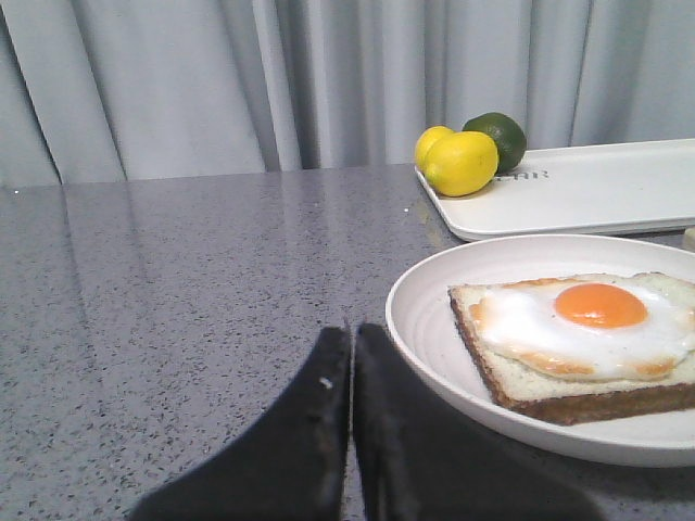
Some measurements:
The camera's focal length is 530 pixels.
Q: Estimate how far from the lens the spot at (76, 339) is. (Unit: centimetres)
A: 33.4 cm
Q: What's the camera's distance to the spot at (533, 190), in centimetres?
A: 55.5 cm
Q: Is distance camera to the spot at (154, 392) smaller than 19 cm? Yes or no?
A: no
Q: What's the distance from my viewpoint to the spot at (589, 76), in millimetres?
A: 679 mm
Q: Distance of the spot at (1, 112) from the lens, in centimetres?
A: 66.1 cm
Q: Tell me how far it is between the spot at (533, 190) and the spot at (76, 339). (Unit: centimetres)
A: 43.8 cm
